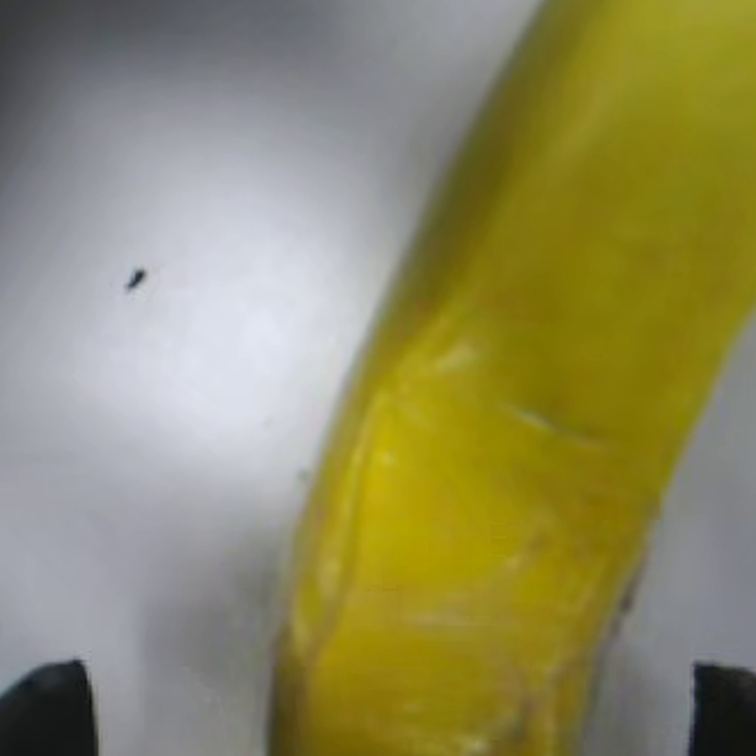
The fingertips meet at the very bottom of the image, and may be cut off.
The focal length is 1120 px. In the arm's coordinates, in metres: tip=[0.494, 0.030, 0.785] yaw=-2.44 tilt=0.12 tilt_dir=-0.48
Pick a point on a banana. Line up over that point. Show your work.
Banana: at (699, 81)
Where the gripper would land: (394, 736)
Offset right in the picture ≈ 0.030 m
Offset up in the picture ≈ 0.069 m
Picture right, in the arm's axes = (cos(yaw), sin(yaw)) = (cos(-2.44), sin(-2.44)) = (-0.764, -0.645)
Picture up, in the arm's axes = (-sin(yaw), cos(yaw)) = (0.645, -0.764)
Move = offset right × picture right + offset up × picture up = 0.030 × (-0.764, -0.645) + 0.069 × (0.645, -0.764) = (0.022, -0.072) m
Goal = tip + move = (0.494, 0.030) + (0.022, -0.072) = (0.516, -0.042) m
Distance to move = √(0.022² + (-0.072)²) = 0.075 m
Already lined up (within 0.02 m)? 0.075 ≥ 0.02, so no
